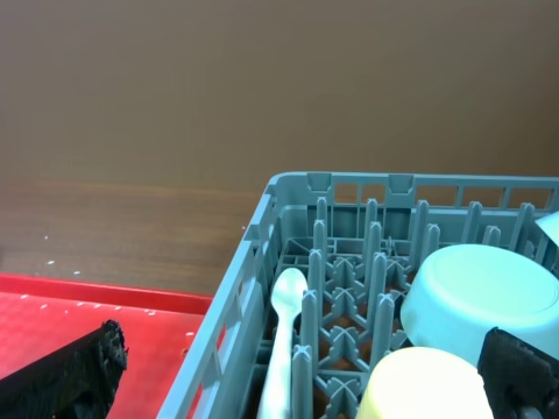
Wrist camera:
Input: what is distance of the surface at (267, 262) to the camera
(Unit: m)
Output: That's 0.372 m.
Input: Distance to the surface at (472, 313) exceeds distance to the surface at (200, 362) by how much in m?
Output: The gap is 0.032 m.
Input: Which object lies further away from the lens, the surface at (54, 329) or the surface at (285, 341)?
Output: Looks like the surface at (54, 329).
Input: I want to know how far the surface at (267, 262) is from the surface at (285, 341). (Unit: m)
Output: It's about 0.090 m.
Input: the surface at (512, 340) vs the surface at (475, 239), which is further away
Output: The surface at (475, 239) is more distant.
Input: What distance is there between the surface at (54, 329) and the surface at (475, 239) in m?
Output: approx 0.445 m
